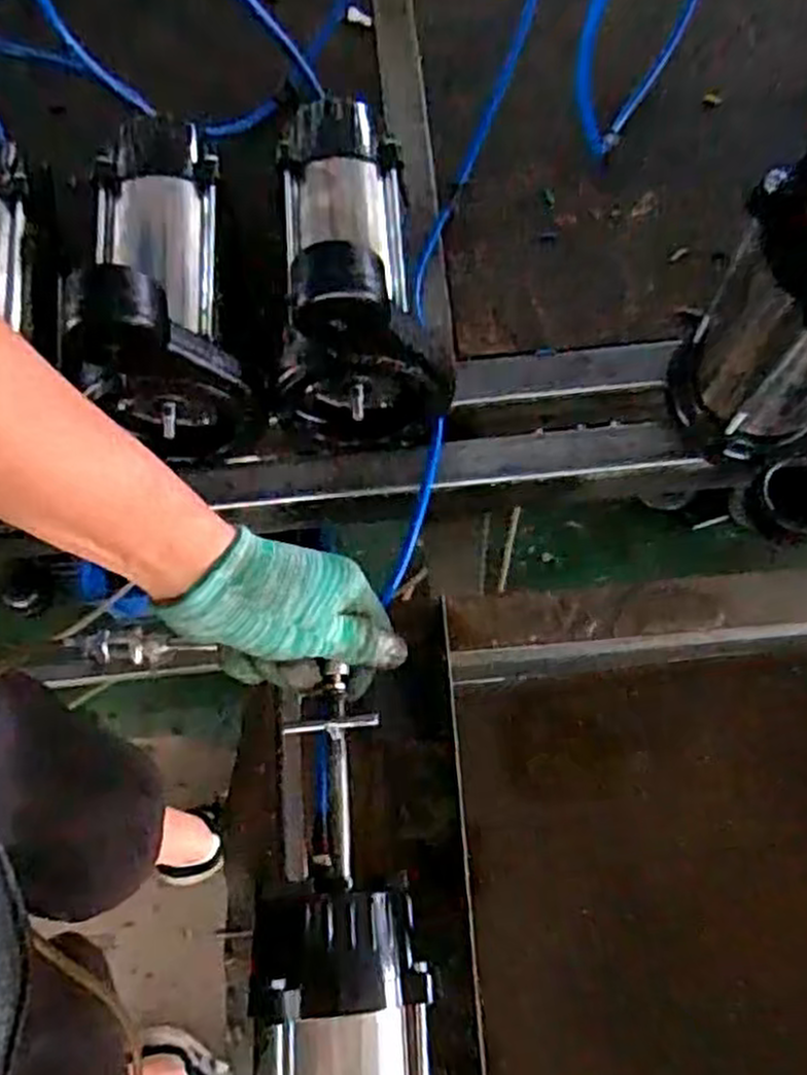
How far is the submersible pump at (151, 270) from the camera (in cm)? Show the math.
Endpoints: (130, 120), (188, 464)
Real size ≈ 23.0 cm
Apparent size = sqrt((188 - 130)^2 + (464 - 120)^2) = 349 px
Focal length ≈ 810 px
Depth = focal length * real size / apparent size = 810 * 23.0 / 349 = 53.4 cm
